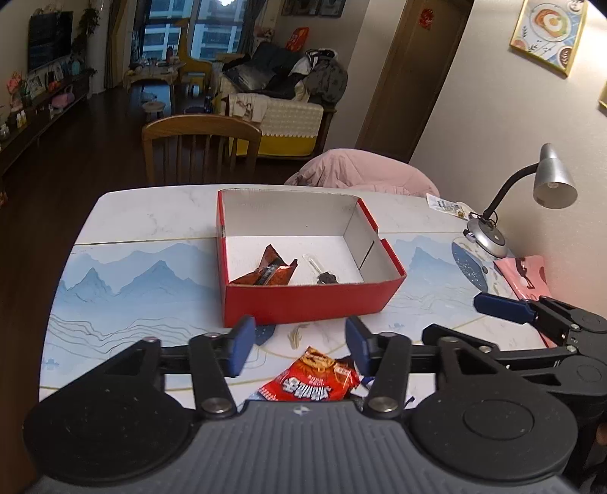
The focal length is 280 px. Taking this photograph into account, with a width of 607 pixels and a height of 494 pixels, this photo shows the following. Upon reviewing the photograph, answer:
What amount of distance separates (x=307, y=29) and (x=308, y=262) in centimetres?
305.3

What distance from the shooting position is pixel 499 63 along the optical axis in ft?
2.453

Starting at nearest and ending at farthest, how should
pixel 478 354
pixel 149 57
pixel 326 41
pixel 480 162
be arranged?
pixel 478 354 < pixel 480 162 < pixel 326 41 < pixel 149 57

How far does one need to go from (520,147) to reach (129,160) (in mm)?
2541

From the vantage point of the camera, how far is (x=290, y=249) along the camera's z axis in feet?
1.849

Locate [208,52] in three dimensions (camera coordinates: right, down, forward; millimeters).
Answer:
(-1526, -3337, 3668)

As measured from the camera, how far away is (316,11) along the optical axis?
2.151m

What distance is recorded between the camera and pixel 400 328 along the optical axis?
489 mm

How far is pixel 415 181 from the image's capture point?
93.5 cm

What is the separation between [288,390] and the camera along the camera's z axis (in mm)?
341

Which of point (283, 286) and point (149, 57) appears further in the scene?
point (149, 57)

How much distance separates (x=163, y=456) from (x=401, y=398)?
0.056 m

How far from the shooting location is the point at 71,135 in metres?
2.074

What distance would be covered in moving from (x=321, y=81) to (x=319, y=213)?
1772 mm

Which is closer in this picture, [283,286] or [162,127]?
[283,286]

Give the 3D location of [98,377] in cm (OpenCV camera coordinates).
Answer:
(-5.8, 3.6, 6.0)

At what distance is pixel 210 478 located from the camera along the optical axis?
37 millimetres

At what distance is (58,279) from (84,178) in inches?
38.82

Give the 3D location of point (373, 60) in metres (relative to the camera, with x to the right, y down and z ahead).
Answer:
(0.574, -1.515, 1.802)

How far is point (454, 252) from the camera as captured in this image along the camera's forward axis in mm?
713

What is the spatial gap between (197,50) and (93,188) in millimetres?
3474

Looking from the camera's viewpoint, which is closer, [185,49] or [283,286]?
[283,286]

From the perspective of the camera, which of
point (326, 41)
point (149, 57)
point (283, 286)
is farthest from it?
point (149, 57)
